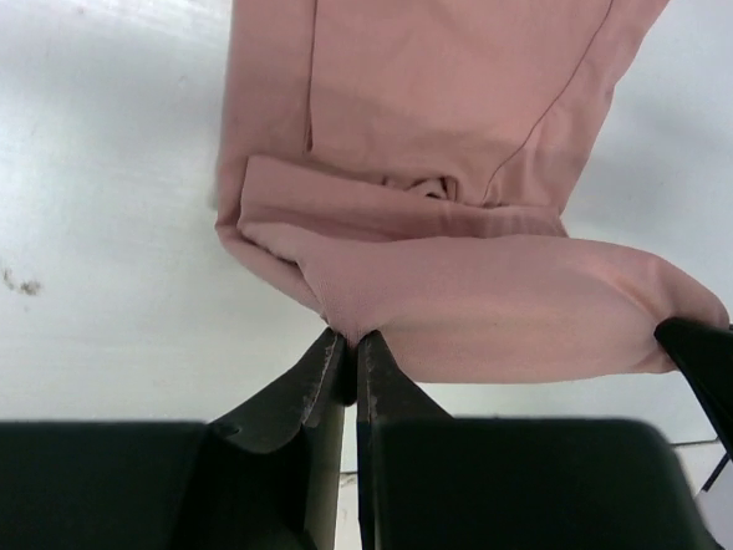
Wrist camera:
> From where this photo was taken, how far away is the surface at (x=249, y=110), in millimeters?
Approximately 243 mm.
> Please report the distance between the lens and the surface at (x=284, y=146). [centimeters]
Approximately 25.7 cm.
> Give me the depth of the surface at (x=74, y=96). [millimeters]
Approximately 214 mm.
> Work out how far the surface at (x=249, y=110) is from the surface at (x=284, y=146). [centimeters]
Approximately 2.5 cm.
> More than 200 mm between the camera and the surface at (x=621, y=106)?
Yes.
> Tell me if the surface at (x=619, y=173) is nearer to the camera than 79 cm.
Yes.
